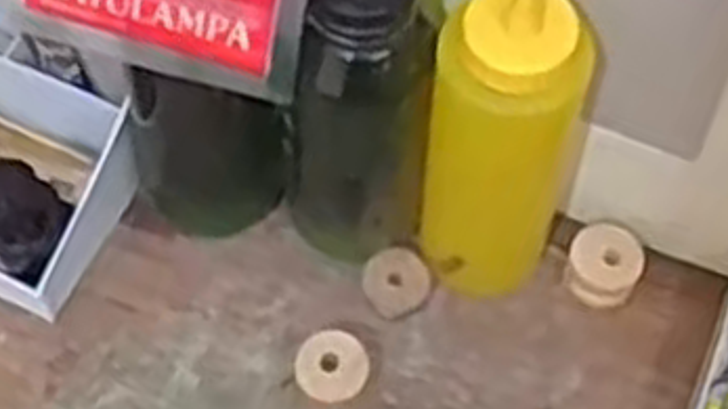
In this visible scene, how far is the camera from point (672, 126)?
0.634 m

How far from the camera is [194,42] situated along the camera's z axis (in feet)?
1.861

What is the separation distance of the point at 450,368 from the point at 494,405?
27mm

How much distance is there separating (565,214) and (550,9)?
0.586ft

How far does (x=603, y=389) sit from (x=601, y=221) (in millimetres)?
79

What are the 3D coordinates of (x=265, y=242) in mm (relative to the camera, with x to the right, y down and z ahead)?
(-47, 18, 716)

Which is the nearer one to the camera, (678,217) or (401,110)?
(401,110)

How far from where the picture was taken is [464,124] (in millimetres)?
598

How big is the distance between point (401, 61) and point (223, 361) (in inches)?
7.36

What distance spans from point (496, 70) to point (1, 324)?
280mm

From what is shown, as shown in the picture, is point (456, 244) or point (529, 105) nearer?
point (529, 105)

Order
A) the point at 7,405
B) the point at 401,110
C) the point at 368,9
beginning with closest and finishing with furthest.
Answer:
the point at 368,9, the point at 401,110, the point at 7,405

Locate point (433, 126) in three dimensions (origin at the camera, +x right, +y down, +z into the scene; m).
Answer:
(0.028, -0.032, 0.615)

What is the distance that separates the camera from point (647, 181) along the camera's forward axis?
0.683 m

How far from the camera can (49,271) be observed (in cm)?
67.4

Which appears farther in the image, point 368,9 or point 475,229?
point 475,229

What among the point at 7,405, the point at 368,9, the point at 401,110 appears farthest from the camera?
the point at 7,405

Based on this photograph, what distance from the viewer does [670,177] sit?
0.671 m

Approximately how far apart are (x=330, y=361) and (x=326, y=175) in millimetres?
83

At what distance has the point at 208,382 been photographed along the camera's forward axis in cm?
68.5

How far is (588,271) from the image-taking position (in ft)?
2.280

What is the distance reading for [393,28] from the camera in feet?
1.860

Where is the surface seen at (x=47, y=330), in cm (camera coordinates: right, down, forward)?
(-14.9, 5.9, 69.6)
